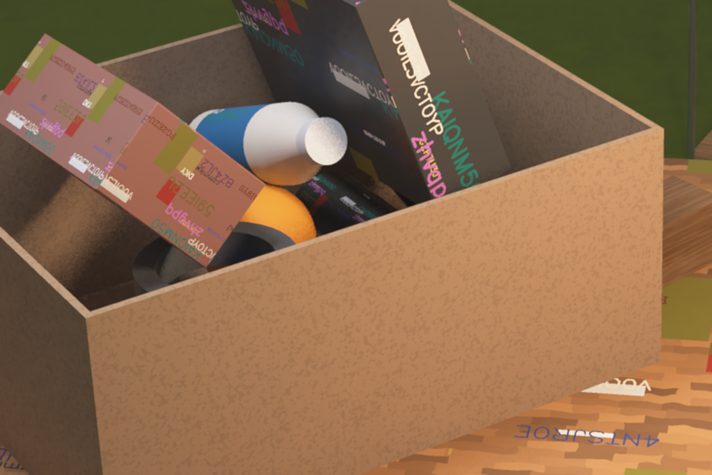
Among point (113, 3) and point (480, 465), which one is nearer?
point (480, 465)

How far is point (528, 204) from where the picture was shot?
5.288 ft

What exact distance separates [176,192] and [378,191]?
0.354 m

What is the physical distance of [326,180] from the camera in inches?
71.95

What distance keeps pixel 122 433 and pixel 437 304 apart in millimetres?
216

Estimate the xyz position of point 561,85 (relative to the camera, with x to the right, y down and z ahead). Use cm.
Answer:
(13.4, -9.9, 172.8)

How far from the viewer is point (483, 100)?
5.431ft

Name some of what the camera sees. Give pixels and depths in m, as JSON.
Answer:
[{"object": "box", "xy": [127, 149], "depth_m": 1.574}]

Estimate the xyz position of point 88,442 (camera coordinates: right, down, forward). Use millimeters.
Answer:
(-155, 119, 1529)

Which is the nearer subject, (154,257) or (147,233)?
(154,257)

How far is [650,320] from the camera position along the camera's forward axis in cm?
170.8

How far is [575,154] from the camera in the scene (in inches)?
63.82

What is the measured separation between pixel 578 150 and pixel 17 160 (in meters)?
0.373

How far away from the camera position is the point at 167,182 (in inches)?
62.79

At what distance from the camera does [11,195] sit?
5.800 feet

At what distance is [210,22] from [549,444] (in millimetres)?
2330

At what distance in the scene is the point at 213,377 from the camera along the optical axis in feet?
5.043

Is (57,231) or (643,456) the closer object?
(643,456)
